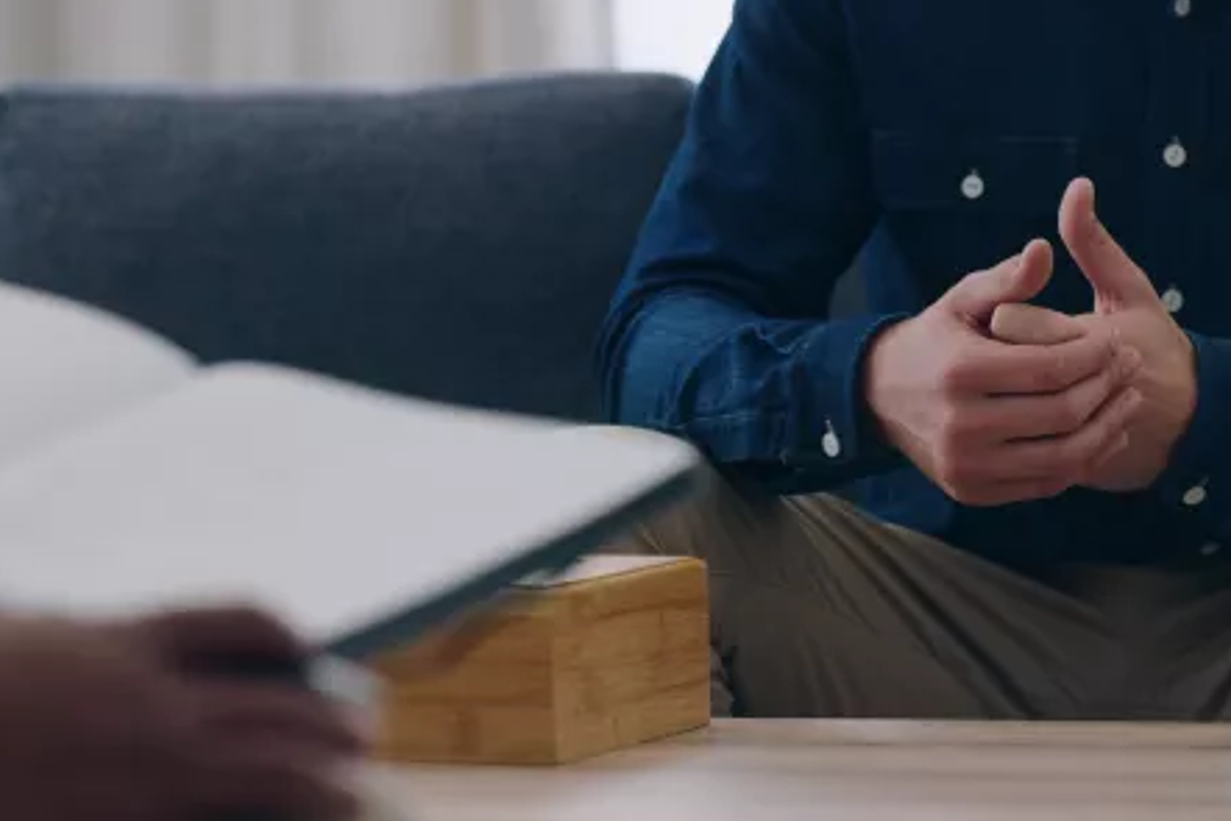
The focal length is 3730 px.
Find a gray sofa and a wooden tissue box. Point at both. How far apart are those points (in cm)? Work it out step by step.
Gray sofa: at (332, 221), depth ≈ 254.5 cm
Wooden tissue box: at (561, 669), depth ≈ 178.9 cm
Gap in the image plane ≈ 32.5 cm
Depth gap = 254.5 - 178.9 = 75.6 cm
Straight-line distance = √(gap in the image plane² + depth gap²) = √(32.5² + 75.6²) = 82.3 cm
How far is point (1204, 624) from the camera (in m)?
2.21
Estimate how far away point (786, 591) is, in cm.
216.5
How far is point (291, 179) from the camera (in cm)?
255.7
